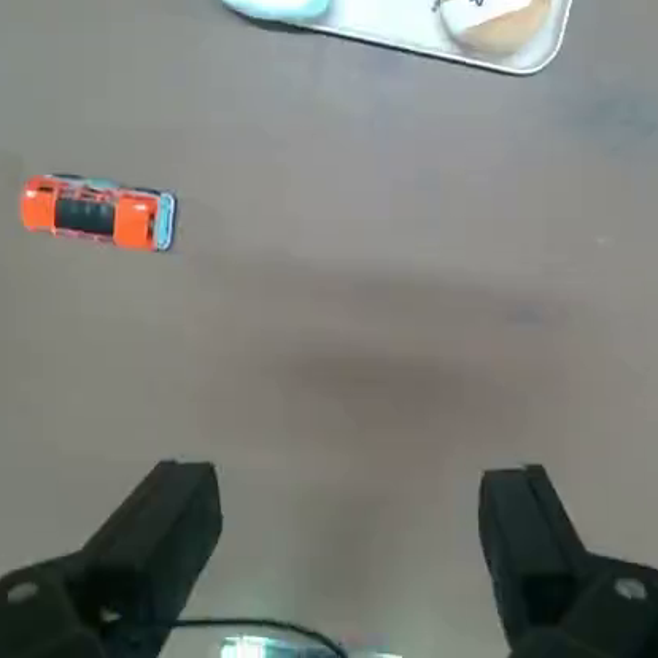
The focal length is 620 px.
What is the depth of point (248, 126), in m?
0.552
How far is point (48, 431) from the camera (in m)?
0.608
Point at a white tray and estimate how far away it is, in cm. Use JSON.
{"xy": [406, 8], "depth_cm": 53.4}
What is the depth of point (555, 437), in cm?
61.6
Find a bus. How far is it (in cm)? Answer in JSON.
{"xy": [97, 210], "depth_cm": 50.9}
